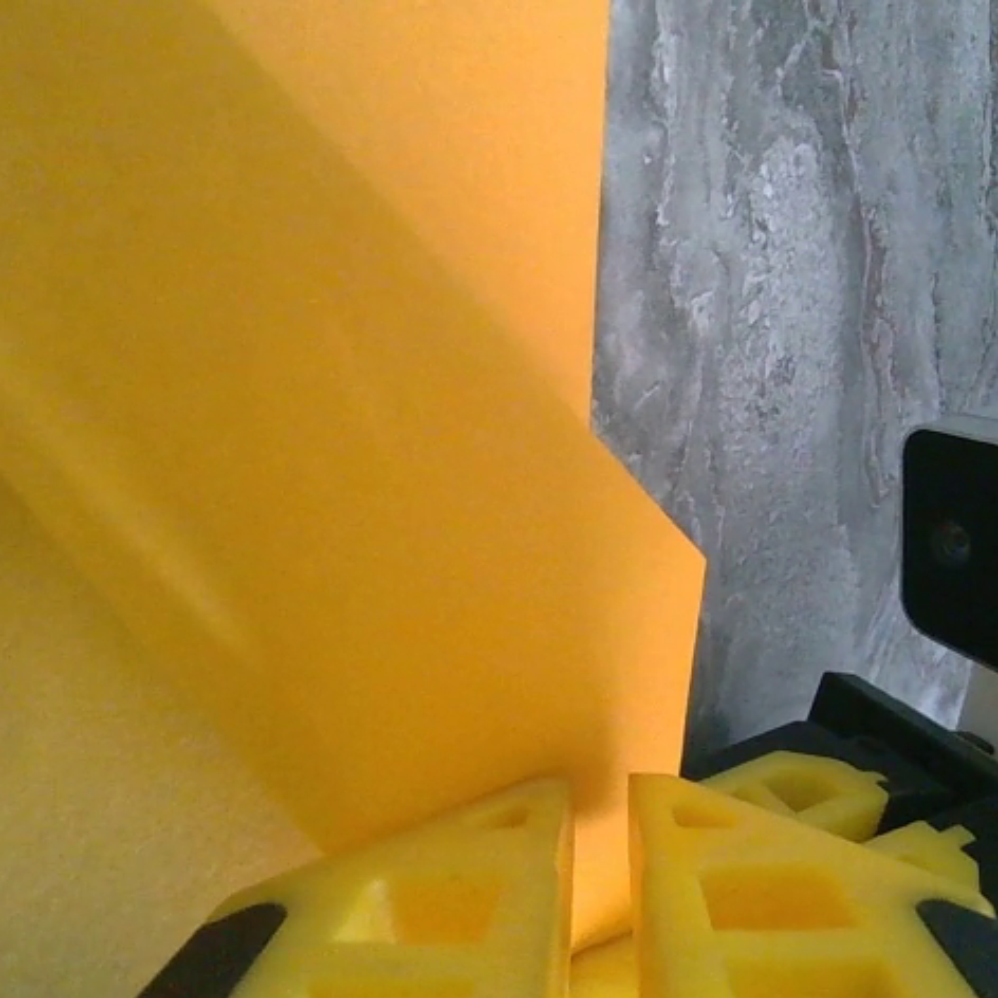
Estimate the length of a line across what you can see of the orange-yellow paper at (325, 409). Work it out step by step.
Real size: about 3.7 cm
Endpoints: (109, 597), (463, 290)
Apparent size = sqrt((463 - 109)^2 + (597 - 290)^2) = 469 px
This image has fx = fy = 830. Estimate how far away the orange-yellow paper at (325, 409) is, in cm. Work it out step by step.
Depth = focal length * real size / apparent size = 830 * 3.7 / 469 = 6.5 cm
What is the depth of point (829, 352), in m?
0.170
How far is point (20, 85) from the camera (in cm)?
4.6
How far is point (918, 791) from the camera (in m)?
0.141
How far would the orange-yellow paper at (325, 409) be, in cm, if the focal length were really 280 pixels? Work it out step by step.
Depth = focal length * real size / apparent size = 280 * 3.7 / 469 = 2.2 cm
